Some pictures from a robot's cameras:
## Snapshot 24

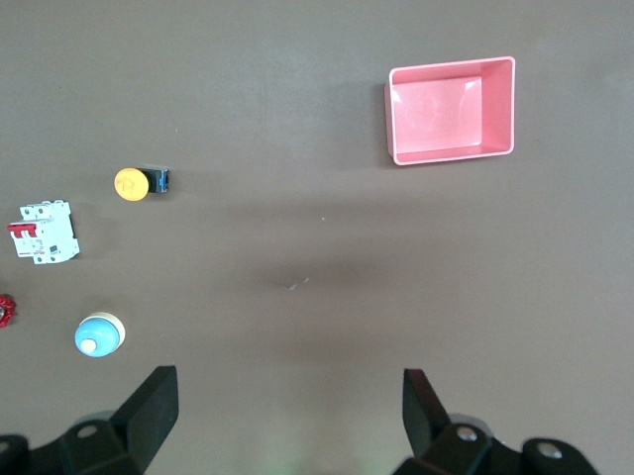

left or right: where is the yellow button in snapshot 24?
Left.
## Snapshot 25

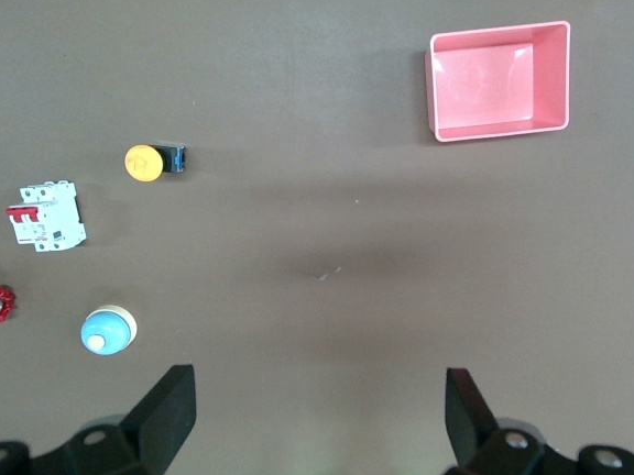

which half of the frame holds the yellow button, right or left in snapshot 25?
Left.
